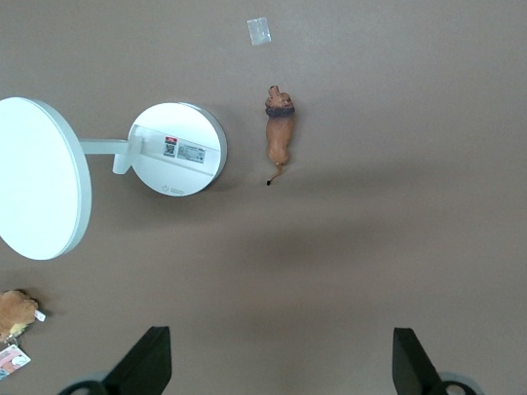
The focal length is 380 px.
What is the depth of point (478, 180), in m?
0.512
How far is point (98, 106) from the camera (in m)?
0.489
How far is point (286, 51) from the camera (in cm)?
47.3
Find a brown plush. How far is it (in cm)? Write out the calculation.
Pixel: (12, 313)
Endpoints: (18, 290), (18, 337)
Apparent size = 337 − 290 = 47 px
Physical size ≈ 7.1 cm
Distance = focal length × physical size ÷ apparent size = 380 × 7.1 ÷ 47 = 57.4 cm
